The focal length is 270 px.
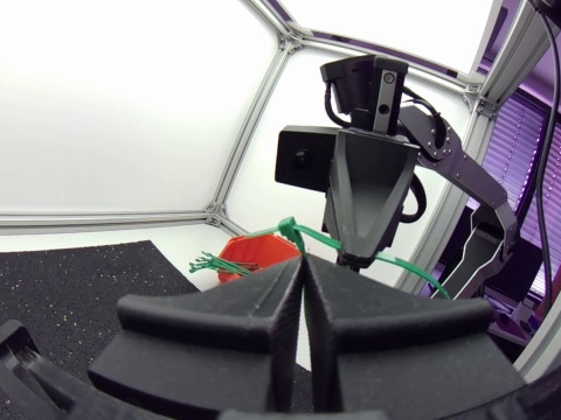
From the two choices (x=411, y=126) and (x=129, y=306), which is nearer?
(x=129, y=306)

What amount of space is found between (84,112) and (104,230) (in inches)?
12.24

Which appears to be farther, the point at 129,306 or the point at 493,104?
the point at 493,104

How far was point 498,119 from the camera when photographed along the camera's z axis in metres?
1.761

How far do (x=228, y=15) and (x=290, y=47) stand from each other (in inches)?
11.56

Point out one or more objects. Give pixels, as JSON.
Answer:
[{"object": "cable tie", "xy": [314, 237]}]

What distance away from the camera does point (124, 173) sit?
0.640 meters

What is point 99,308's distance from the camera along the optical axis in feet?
1.206

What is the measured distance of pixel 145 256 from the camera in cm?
58.7

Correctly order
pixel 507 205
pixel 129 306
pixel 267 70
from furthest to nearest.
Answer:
pixel 267 70 > pixel 507 205 > pixel 129 306

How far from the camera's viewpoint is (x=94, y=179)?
0.563 m

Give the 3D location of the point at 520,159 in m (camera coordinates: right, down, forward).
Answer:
(2.230, -0.430, 1.683)

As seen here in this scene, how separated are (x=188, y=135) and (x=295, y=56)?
0.493 m

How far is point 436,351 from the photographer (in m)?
0.035

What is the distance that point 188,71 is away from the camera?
64.5 centimetres

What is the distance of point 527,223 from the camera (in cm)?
161.1

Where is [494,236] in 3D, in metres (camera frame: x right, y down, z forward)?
(0.338, 0.050, 0.320)

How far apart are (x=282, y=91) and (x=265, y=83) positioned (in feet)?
0.228
